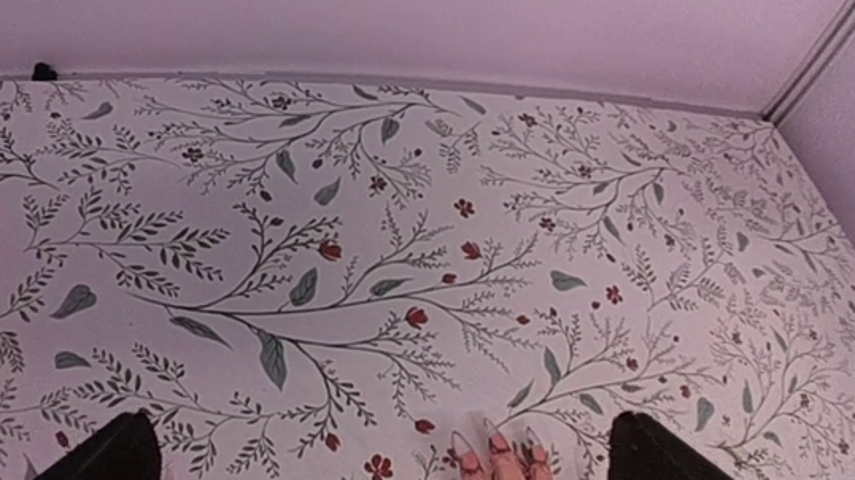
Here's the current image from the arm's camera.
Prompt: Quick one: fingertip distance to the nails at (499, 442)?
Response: ~23.1 centimeters.

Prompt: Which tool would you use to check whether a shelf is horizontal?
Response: A spirit level

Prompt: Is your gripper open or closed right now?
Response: My gripper is open, with its two dark fingers far apart.

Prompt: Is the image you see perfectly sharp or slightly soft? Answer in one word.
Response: Soft

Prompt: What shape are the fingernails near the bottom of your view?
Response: They are long and narrow towards the tips.

